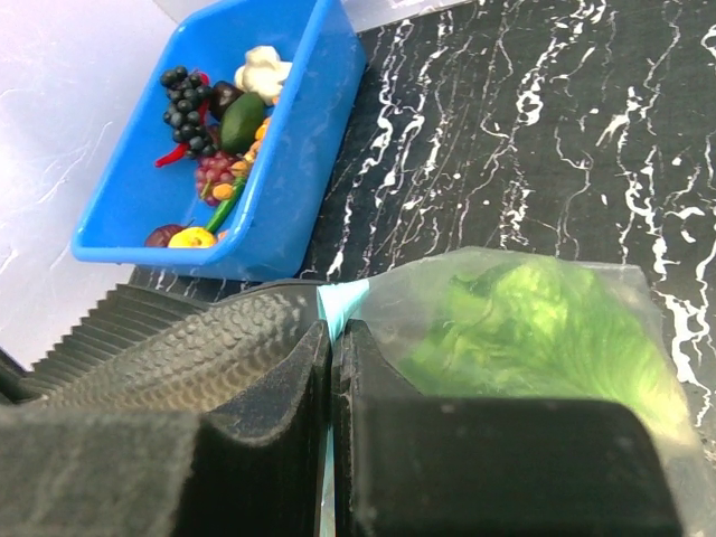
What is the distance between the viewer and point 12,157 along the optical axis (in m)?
0.64

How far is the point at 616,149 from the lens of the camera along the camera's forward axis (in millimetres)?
412

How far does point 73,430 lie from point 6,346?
0.77m

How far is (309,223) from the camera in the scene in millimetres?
550

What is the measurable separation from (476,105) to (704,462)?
1.244ft

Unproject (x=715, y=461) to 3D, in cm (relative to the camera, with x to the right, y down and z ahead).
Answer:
(22.1, 11.9, 29.4)

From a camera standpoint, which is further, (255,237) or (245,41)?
(245,41)

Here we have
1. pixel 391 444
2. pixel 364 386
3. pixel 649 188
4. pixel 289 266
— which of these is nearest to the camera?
pixel 391 444

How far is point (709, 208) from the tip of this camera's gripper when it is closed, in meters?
0.34

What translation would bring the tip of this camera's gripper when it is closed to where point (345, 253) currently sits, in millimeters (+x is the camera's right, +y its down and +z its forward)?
(-7, -35, 377)

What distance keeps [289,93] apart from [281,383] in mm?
436

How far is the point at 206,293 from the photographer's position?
62.2 cm

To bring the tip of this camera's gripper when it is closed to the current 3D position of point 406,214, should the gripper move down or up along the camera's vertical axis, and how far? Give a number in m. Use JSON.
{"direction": "up", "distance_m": 0.075}

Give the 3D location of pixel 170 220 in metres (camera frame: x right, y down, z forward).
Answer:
(-0.263, -0.067, 0.683)

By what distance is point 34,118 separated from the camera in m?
0.66

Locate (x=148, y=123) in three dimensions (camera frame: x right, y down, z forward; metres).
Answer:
(-0.286, -0.197, 0.662)

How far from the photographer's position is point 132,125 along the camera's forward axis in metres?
0.65

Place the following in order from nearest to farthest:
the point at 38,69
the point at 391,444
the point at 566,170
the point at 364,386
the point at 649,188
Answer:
the point at 391,444, the point at 364,386, the point at 649,188, the point at 566,170, the point at 38,69

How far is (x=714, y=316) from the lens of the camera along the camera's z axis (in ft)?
1.07

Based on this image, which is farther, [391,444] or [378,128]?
[378,128]

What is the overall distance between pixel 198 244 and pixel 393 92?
0.989ft

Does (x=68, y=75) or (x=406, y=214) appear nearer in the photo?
(x=406, y=214)

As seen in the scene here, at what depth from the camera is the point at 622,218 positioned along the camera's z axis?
1.265 ft

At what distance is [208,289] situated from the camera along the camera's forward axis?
624 millimetres

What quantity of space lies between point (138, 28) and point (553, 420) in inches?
35.49

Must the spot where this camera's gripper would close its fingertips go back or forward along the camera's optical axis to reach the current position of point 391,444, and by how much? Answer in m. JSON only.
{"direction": "back", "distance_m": 0.114}

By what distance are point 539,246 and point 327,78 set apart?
0.30 meters
